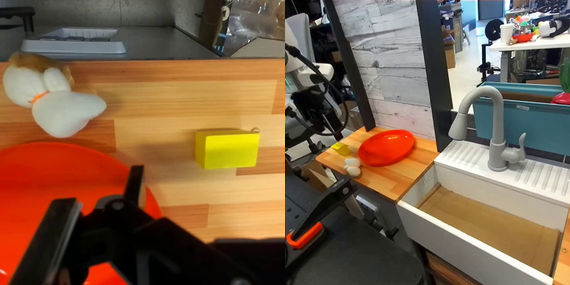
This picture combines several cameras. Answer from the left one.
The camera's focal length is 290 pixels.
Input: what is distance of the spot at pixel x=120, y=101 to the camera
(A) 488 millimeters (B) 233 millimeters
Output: B
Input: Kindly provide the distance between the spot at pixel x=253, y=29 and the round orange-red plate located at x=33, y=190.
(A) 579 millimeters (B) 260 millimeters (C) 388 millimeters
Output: A
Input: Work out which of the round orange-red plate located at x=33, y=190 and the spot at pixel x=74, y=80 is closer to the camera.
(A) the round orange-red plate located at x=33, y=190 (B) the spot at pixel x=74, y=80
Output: B
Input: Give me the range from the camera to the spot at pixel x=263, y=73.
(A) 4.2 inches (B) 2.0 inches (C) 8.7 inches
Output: C
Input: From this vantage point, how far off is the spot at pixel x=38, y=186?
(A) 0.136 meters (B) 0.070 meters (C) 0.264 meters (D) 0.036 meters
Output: C
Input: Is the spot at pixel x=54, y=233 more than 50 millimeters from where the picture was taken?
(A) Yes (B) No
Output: A
